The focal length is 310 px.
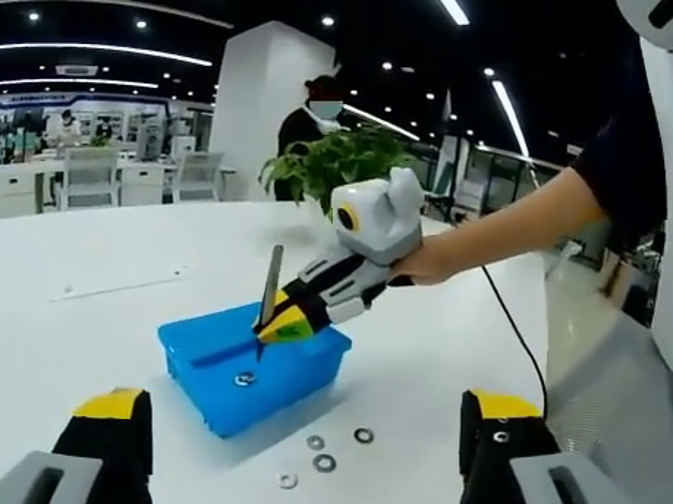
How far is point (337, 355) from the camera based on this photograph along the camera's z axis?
307mm

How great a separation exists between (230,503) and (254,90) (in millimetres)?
3600

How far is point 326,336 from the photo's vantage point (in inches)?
13.15

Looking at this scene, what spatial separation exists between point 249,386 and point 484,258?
275 mm

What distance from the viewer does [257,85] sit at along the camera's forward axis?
9.882 ft

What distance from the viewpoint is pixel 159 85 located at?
4544mm

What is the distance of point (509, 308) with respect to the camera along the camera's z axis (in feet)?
2.088

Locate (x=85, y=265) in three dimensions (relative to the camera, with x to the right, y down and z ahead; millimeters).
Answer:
(-452, 24, 426)

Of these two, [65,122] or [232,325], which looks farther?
[65,122]

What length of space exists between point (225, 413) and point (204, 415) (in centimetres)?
2.6

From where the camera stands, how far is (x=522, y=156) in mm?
4705

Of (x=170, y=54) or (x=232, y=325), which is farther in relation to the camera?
(x=170, y=54)

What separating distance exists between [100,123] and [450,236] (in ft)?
20.272

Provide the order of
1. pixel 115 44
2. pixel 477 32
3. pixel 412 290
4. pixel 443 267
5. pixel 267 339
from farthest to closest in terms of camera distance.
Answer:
pixel 115 44
pixel 477 32
pixel 412 290
pixel 443 267
pixel 267 339

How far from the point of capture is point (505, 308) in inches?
24.75

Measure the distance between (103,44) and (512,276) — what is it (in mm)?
5647

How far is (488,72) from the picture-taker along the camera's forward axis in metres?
3.236

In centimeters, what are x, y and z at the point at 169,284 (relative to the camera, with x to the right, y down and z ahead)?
(-27.1, 5.4, 45.1)

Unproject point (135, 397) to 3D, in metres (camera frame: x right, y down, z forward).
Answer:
(-0.071, 0.053, 0.085)

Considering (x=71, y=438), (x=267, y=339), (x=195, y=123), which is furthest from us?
(x=195, y=123)

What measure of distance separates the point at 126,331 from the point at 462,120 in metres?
5.835

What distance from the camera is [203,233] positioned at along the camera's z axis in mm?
749

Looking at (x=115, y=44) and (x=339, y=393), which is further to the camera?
(x=115, y=44)
